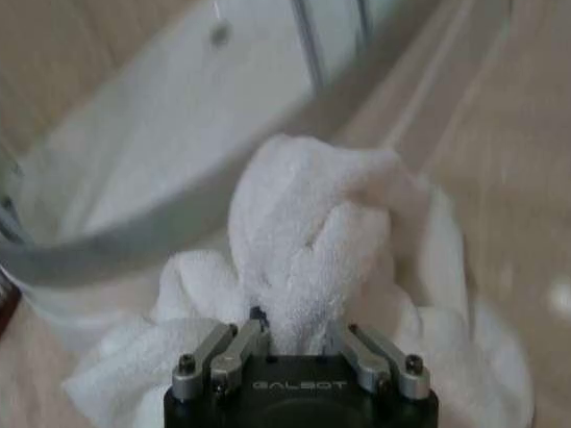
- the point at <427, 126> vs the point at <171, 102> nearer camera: point at <427, 126>
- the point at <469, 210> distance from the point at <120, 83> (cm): 94.3
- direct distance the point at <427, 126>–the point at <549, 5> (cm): 30.8
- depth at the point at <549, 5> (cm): 62.4
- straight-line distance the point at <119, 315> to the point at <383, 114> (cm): 42.2
